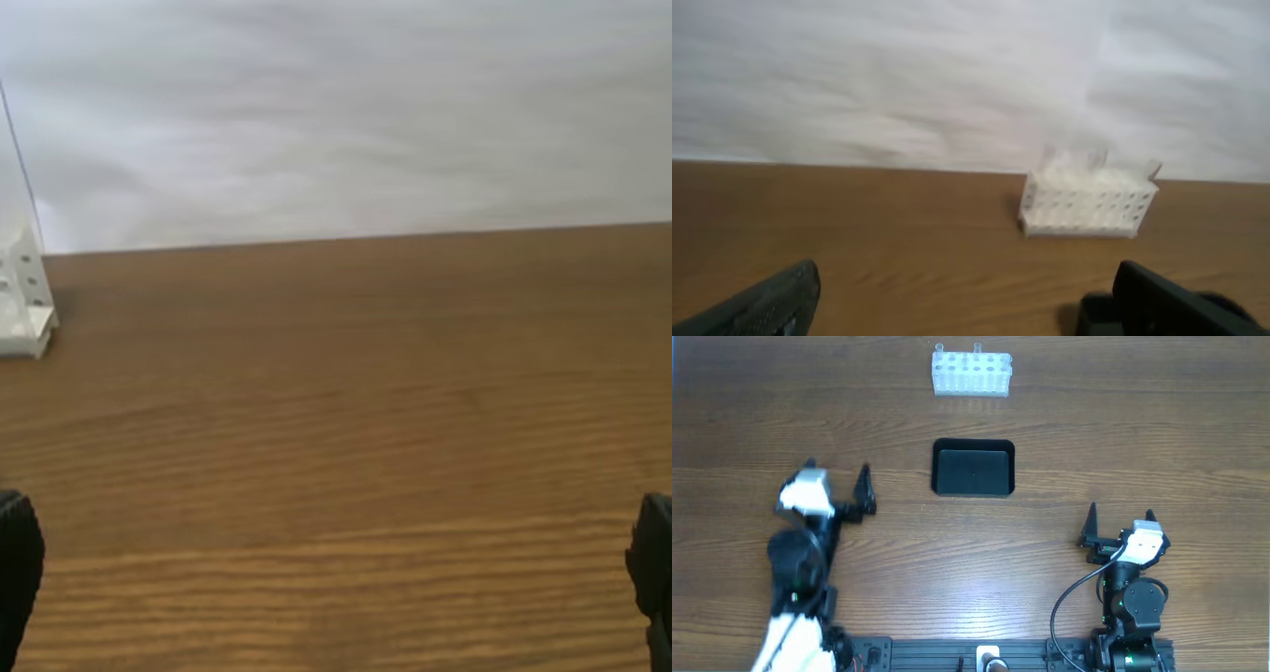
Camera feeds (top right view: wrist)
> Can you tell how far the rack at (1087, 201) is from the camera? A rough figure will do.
Roughly 44 cm.
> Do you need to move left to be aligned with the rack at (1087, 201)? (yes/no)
No.
